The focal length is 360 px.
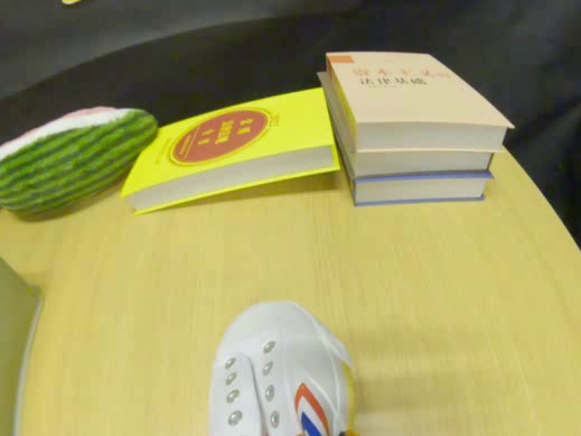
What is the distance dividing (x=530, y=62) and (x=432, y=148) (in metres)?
0.584

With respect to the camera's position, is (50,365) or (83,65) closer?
(50,365)

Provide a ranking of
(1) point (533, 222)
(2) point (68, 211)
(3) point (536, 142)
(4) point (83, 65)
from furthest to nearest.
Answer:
1. (3) point (536, 142)
2. (4) point (83, 65)
3. (2) point (68, 211)
4. (1) point (533, 222)

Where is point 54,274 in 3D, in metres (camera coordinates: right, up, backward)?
(-0.304, -0.061, -0.384)

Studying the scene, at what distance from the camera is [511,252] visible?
0.348 m

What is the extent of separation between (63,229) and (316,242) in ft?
1.206

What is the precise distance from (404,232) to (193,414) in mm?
301

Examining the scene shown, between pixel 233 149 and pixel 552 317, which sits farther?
pixel 233 149

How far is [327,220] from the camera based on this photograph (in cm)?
41.3

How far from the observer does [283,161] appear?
1.372 ft

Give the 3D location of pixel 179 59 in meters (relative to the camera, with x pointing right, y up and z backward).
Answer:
(-0.213, 0.358, -0.603)

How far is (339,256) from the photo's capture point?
37.0 cm

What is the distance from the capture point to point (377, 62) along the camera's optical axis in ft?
1.646

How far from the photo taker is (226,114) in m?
0.521

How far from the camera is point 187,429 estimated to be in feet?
0.763

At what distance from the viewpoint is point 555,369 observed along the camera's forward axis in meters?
0.236

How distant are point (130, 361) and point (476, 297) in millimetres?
340

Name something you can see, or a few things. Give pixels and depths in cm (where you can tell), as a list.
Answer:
- yellow book (235, 148): 43.6 cm
- white shoe (269, 389)
- watermelon-patterned soft toy (73, 159): 42.6 cm
- worktop (470, 355): 26.4 cm
